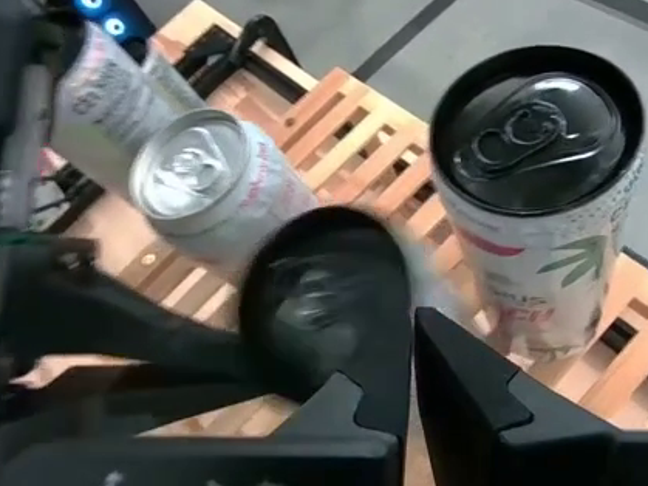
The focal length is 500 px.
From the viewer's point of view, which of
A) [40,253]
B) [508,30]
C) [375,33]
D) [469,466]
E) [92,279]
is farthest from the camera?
[375,33]

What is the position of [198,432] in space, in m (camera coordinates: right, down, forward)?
(-0.072, 0.110, 0.297)

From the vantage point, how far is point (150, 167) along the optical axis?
0.728 ft

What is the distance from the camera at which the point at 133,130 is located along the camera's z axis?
24.3cm

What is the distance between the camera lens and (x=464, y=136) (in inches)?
5.34

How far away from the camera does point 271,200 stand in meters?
0.213

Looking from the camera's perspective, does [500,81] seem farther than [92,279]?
No

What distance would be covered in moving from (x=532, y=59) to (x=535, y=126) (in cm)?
2.2

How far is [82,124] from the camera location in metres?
0.227

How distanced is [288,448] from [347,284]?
0.091 meters

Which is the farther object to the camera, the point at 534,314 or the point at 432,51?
the point at 432,51

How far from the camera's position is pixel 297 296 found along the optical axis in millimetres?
130

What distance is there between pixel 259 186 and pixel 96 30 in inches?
3.99

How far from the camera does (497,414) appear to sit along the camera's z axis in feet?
0.198

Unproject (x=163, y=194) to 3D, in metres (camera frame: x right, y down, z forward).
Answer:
(-0.066, -0.020, 0.214)

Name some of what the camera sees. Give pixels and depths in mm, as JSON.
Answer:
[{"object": "upright black-topped can", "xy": [537, 191], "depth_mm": 121}]

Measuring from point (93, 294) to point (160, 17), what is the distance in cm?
249.7

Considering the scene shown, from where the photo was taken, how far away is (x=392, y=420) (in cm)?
6.0
